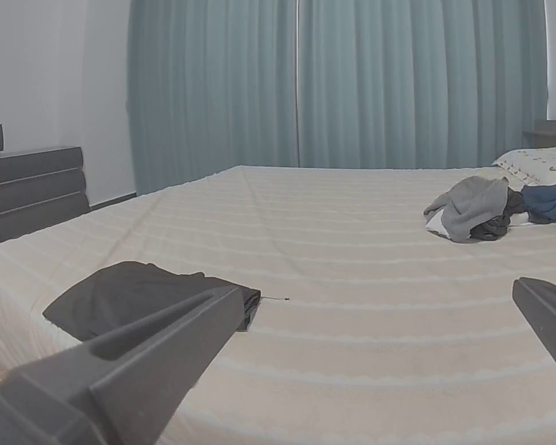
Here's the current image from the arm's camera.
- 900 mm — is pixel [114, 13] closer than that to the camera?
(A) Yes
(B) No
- (B) No
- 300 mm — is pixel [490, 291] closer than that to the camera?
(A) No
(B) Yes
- (A) No
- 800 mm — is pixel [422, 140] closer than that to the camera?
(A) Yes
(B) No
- (B) No
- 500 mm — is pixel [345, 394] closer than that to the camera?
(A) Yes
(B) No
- (A) Yes
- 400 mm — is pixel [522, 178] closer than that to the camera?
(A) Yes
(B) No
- (B) No
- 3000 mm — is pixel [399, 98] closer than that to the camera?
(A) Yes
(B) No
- (A) Yes
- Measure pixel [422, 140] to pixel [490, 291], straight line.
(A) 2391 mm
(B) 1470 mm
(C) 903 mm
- (B) 1470 mm
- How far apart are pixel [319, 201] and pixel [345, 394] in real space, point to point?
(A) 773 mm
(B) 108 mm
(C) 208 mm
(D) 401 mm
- (A) 773 mm
